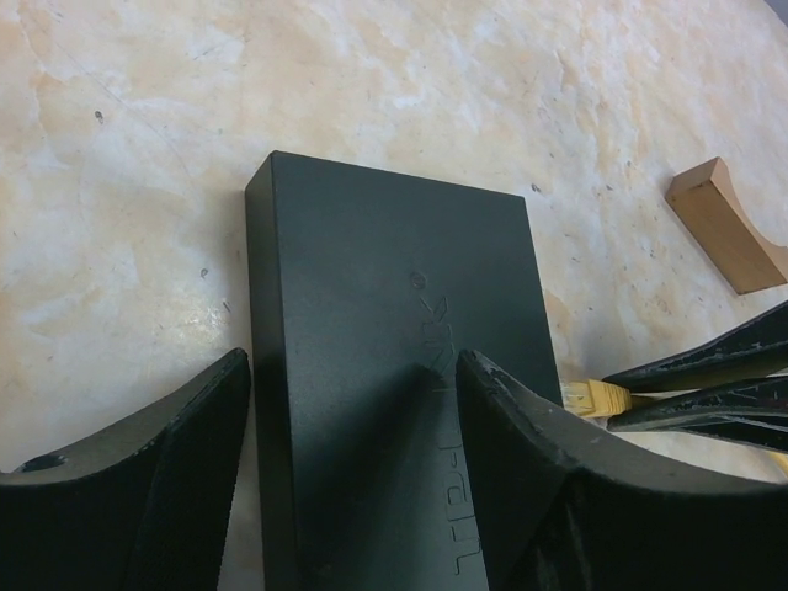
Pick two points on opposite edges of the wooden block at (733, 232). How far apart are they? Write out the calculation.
Real size ≈ 7.9 cm
Opposite edges: (688, 171), (773, 286)
Size in pixels = √((773 - 688)² + (286 - 171)²) = 143 px
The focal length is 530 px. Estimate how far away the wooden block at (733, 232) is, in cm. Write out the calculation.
Distance from the camera = focal length · real size / size in pixels = 530 · 7.9 / 143 = 29.3 cm
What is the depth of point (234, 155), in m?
0.173
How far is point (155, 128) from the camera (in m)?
0.162
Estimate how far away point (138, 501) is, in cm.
7.3
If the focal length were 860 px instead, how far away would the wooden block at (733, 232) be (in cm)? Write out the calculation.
Distance from the camera = focal length · real size / size in pixels = 860 · 7.9 / 143 = 47.5 cm
